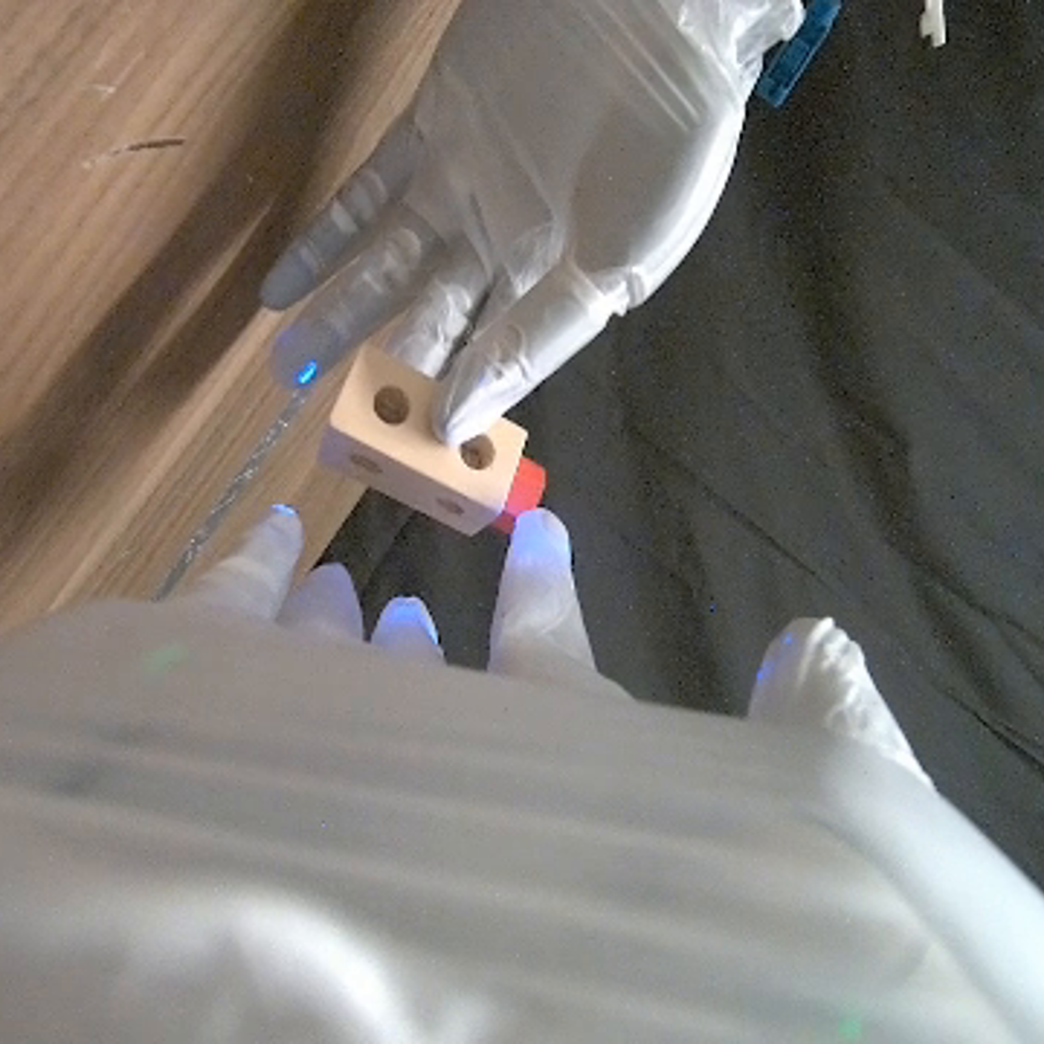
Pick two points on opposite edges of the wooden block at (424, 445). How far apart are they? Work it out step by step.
Real size ≈ 6.2 cm
Edges: (334, 400), (513, 489)
Size in the image = √((513 - 334)² + (489 - 400)²) = 200 px
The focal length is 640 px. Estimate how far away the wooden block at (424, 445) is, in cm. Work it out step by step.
Distance = focal length · real size / size in the image = 640 · 6.2 / 200 = 19.8 cm
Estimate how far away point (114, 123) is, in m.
0.185
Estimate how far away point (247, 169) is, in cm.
24.2
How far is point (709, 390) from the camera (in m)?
0.695
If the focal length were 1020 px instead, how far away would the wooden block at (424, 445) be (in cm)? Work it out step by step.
Distance = focal length · real size / size in the image = 1020 · 6.2 / 200 = 31.6 cm
